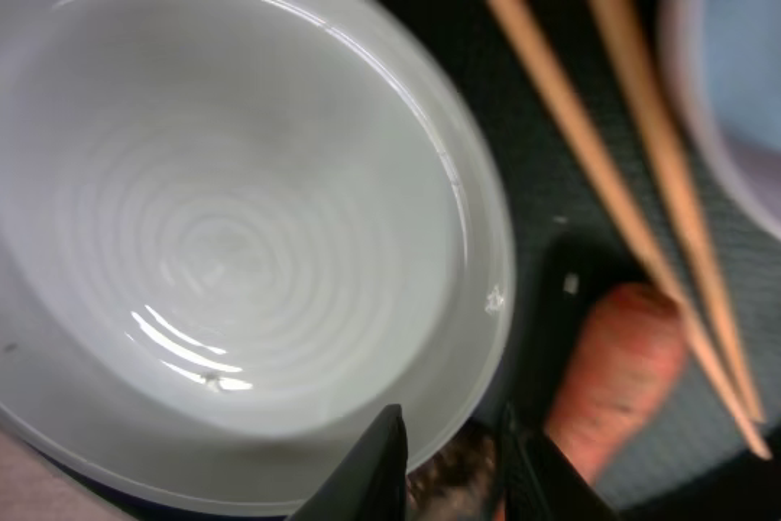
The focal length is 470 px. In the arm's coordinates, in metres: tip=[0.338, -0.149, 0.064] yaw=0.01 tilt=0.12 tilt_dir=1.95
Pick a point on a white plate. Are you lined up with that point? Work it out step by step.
White plate: at (256, 268)
Where the gripper would land: (465, 293)
Gap right in the picture: about -0.071 m
Gap up in the picture: about 0.007 m
Picture right, in the arm's axes = (cos(yaw), sin(yaw)) = (cos(0.01), sin(0.01)) = (1.000, 0.010)
Picture up, in the arm's axes = (-sin(yaw), cos(yaw)) = (-0.010, 1.000)
Move = gap right * picture right + gap up * picture up = -0.071 * (1.000, 0.010) + 0.007 * (-0.010, 1.000) = (-0.071, 0.006) m
Target = tip + move = (0.338, -0.149) + (-0.071, 0.006) = (0.267, -0.143) m
Length of the move = sqrt((-0.071)^2 + 0.006^2) = 0.071 m
Lined up (within 0.02 m)? 0.071 >= 0.02, so no
